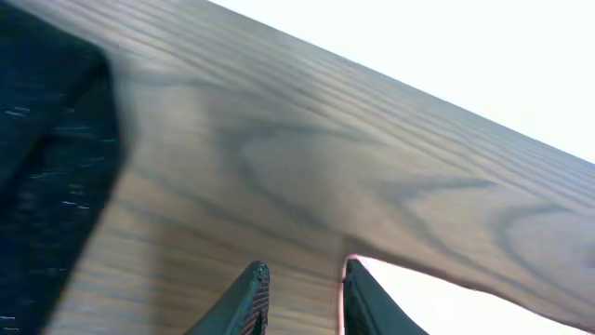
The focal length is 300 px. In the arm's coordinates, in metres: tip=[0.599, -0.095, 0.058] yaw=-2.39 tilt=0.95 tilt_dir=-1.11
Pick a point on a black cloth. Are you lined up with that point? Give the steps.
Black cloth: pixel (60, 153)
Spot straight below the gripper: (250, 286)
Offset right in the picture: about -0.088 m
Offset up in the picture: about 0.047 m
Picture right, in the arm's axes = (cos(yaw), sin(yaw)) = (cos(-2.39), sin(-2.39)) = (-0.731, -0.683)
Picture up, in the arm's axes = (-sin(yaw), cos(yaw)) = (0.683, -0.731)
Move = offset right * picture right + offset up * picture up = -0.088 * (-0.731, -0.683) + 0.047 * (0.683, -0.731) = (0.096, 0.026) m
New position = tip + move = (0.599, -0.095) + (0.096, 0.026) = (0.695, -0.069) m
Length of the move = sqrt(0.096^2 + 0.026^2) = 0.099 m
Lined up (within 0.02 m)? 0.099 >= 0.02, so no
